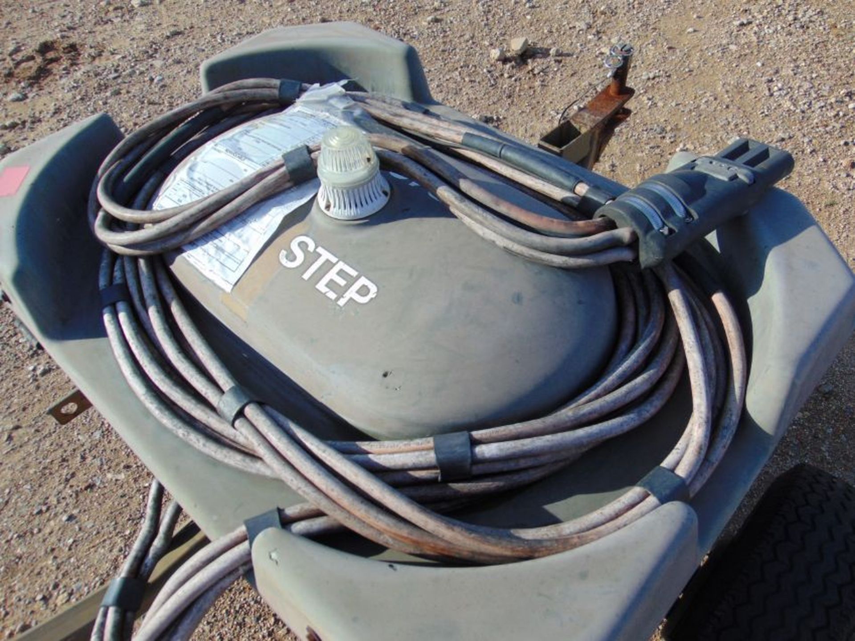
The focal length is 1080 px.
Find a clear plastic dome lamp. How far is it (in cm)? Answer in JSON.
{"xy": [350, 175], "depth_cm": 134.4}
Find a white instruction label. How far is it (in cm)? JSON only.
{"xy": [229, 170], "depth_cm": 149.6}
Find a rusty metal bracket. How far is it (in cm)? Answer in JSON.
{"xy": [594, 115], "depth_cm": 186.3}
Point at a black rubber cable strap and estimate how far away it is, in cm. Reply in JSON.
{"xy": [257, 530], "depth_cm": 122.9}
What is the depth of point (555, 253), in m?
1.322
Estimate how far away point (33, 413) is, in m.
2.170
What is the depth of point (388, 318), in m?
1.325
